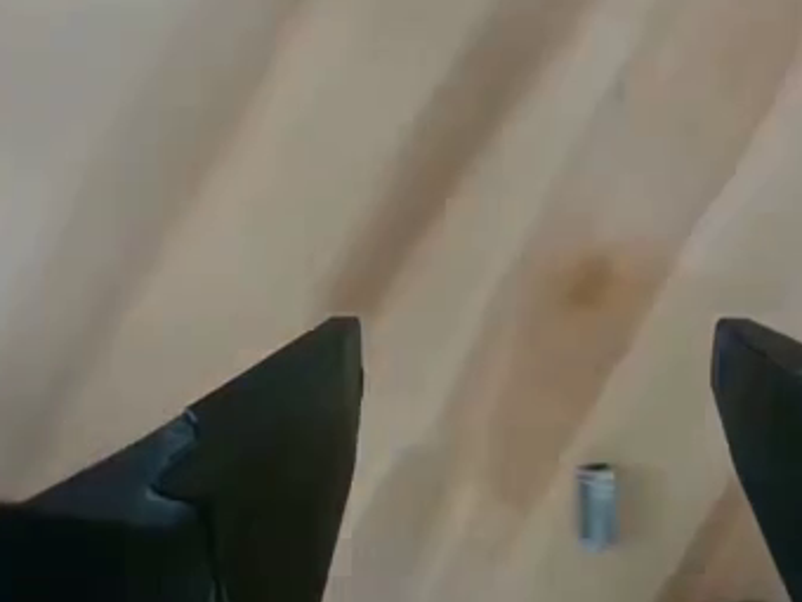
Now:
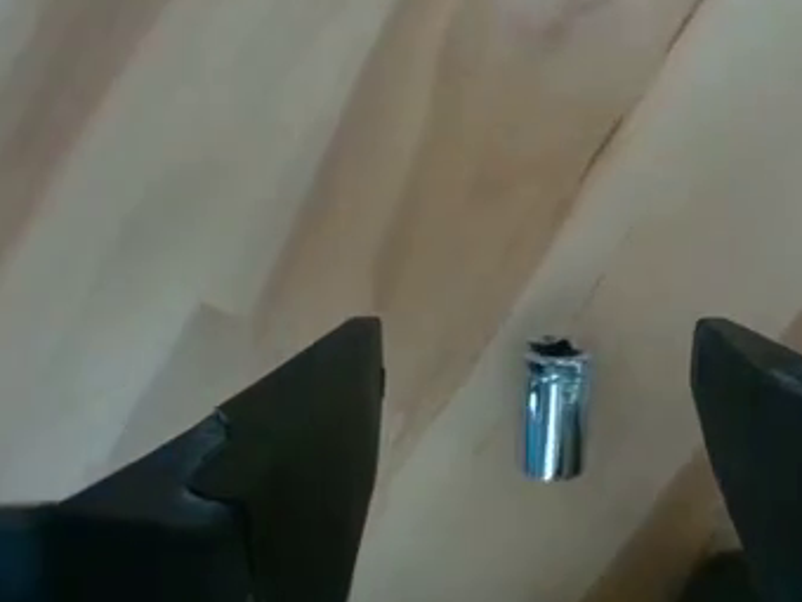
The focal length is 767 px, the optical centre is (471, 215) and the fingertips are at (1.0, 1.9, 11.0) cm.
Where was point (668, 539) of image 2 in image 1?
[686, 594]
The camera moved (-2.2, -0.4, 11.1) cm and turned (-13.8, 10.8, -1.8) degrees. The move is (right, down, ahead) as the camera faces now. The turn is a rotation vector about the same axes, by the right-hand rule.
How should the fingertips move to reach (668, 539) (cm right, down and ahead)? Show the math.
In image 1: (686, 594)
Lens distortion: small
Without the rotation = (686, 594) rotated by (13.8, -10.8, 1.8) degrees = (517, 380)
Shift in y = 380 - 539 = -159 px
Pixels from centre = 380 - 215 = 165 px
Depth = (focal length * move down - pixels from centre * move ahead) / shift = (767 * (-0.4) - 165 * 11.1) / (-159) = (-306.8 - 1831.5) / (-159) = -2138.3 / (-159) = 13.4 cm
Right of the camera = (x - centre x) * depth / focal length = (668 - 471) * 13.4 / 767 = 3.4 cm
Down from the camera = (y - centre y) * depth / focal length = (539 - 215) * 13.4 / 767 = 5.7 cm
Offset = (right, down, depth) - fingertips = (3.4, 5.7, 13.4) - (1.0, 1.9, 11.0) = (2.4, 3.8, 2.4) cm
Is that point where the fingertips would close? no
